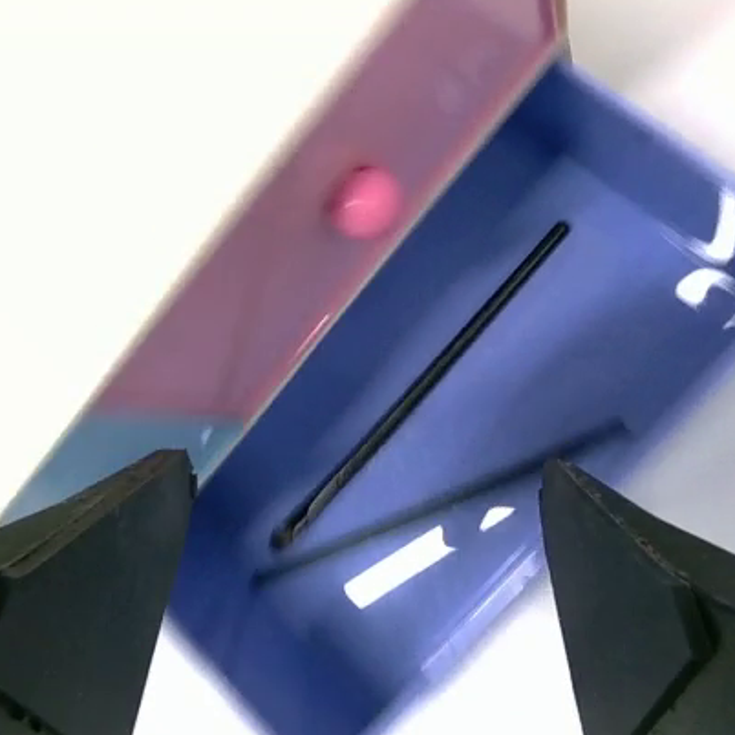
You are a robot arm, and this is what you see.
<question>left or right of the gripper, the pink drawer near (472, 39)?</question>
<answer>right</answer>
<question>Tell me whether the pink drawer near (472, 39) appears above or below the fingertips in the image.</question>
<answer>above</answer>
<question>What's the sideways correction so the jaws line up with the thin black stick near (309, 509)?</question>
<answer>left 1.1 in</answer>
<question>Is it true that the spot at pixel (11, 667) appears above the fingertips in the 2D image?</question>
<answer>no</answer>
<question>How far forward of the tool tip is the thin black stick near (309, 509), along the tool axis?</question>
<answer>around 2.8 in</answer>
